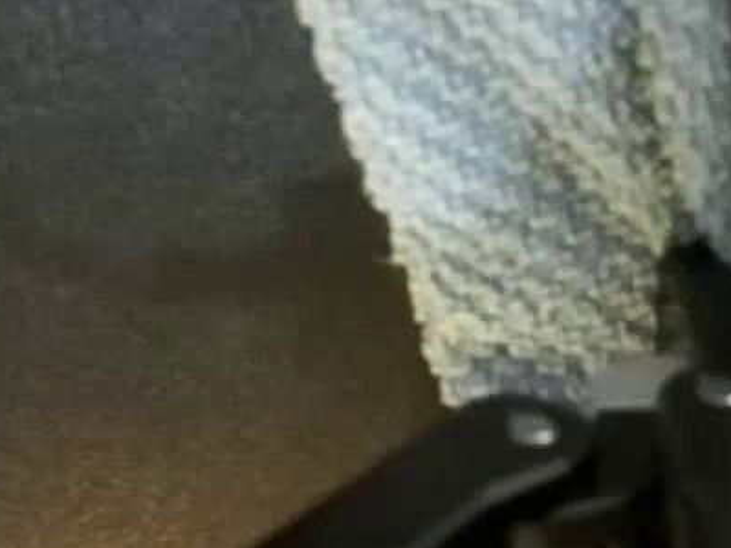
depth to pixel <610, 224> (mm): 156
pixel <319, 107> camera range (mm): 166
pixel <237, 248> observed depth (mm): 174
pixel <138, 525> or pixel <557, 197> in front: pixel <557, 197>
